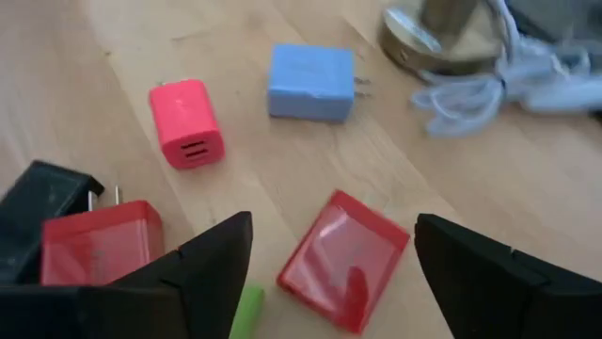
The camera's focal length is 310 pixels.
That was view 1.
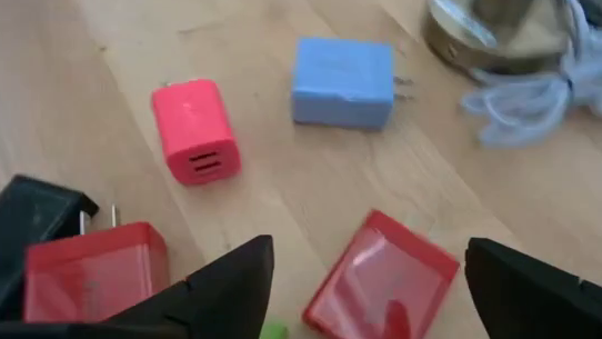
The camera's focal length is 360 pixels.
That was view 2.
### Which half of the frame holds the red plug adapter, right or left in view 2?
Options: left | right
left

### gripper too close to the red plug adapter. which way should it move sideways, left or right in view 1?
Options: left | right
right

